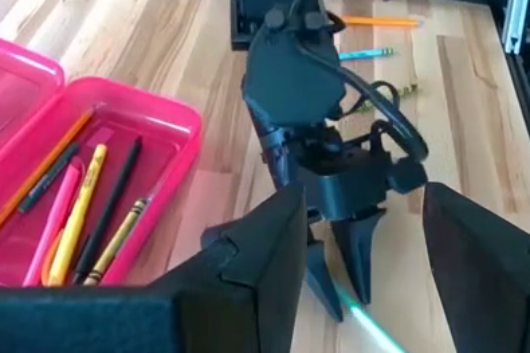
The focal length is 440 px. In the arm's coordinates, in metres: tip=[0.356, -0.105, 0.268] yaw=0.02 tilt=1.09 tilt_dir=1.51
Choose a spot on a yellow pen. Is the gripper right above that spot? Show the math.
Yellow pen: at (67, 244)
Going straight down, the gripper lands: below the picture
Error right in the picture ≈ -0.187 m
Error up in the picture ≈ 0.103 m
Picture right, in the arm's axes = (cos(yaw), sin(yaw)) = (cos(0.02), sin(0.02)) = (1.000, 0.020)
Picture up, in the arm's axes = (-sin(yaw), cos(yaw)) = (-0.020, 1.000)
Move = error right × picture right + error up × picture up = -0.187 × (1.000, 0.020) + 0.103 × (-0.020, 1.000) = (-0.189, 0.099) m
New position = tip + move = (0.356, -0.105) + (-0.189, 0.099) = (0.167, -0.006) m
Length of the move = √((-0.189)² + 0.099²) = 0.213 m
Lined up (within 0.02 m)? 0.213 ≥ 0.02, so no
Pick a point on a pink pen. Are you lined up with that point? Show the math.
Pink pen: at (58, 212)
Going straight down, the gripper lands: below the picture
Error right in the picture ≈ -0.205 m
Error up in the picture ≈ 0.131 m
Picture right, in the arm's axes = (cos(yaw), sin(yaw)) = (cos(0.02), sin(0.02)) = (1.000, 0.020)
Picture up, in the arm's axes = (-sin(yaw), cos(yaw)) = (-0.020, 1.000)
Move = error right × picture right + error up × picture up = -0.205 × (1.000, 0.020) + 0.131 × (-0.020, 1.000) = (-0.208, 0.127) m
New position = tip + move = (0.356, -0.105) + (-0.208, 0.127) = (0.148, 0.022) m
Length of the move = √((-0.208)² + 0.127²) = 0.244 m
Lined up (within 0.02 m)? 0.244 ≥ 0.02, so no
